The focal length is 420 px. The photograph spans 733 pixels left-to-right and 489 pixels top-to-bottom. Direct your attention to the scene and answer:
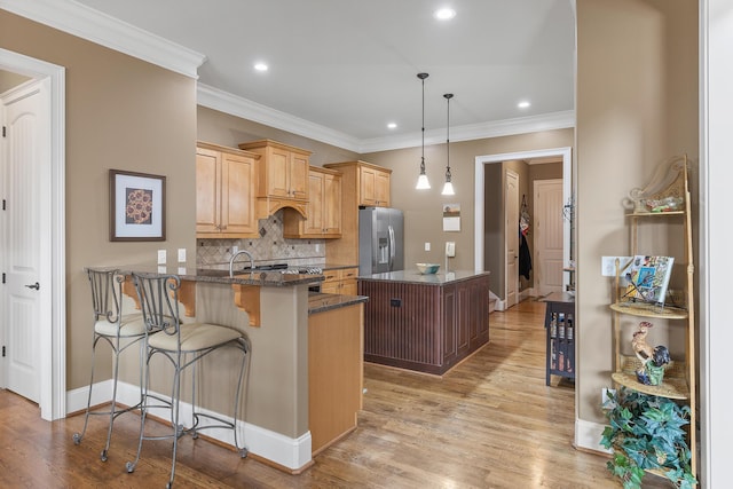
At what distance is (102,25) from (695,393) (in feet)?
14.4

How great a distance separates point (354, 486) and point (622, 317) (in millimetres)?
1737

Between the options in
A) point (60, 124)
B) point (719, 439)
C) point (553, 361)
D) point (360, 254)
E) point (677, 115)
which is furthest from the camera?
point (360, 254)

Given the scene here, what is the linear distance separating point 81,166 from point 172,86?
3.47 feet

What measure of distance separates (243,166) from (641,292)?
395cm

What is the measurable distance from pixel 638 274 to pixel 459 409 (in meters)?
1.58

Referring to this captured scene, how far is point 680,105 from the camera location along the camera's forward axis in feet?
7.44

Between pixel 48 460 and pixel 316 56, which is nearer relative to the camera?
pixel 48 460

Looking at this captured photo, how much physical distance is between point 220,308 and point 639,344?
2.37 metres

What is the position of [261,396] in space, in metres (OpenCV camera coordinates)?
(-0.60, 0.87, 2.42)

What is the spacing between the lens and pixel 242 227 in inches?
185

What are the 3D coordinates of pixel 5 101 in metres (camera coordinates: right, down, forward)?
(-2.94, -1.16, 3.45)

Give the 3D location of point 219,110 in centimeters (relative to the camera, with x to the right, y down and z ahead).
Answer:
(-167, -152, 481)

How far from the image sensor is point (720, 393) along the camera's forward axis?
6.21 feet

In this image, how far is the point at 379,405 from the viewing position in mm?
3195

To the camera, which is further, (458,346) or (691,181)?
(458,346)

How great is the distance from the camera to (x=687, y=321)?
2.20m

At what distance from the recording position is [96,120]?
3127 millimetres

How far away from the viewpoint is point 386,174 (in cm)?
680

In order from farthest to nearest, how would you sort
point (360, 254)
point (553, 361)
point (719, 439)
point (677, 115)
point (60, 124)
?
1. point (360, 254)
2. point (553, 361)
3. point (60, 124)
4. point (677, 115)
5. point (719, 439)

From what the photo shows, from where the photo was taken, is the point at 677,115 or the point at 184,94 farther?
the point at 184,94

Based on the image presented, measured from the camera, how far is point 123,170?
3.28 m

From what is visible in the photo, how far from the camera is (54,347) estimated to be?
9.60 feet
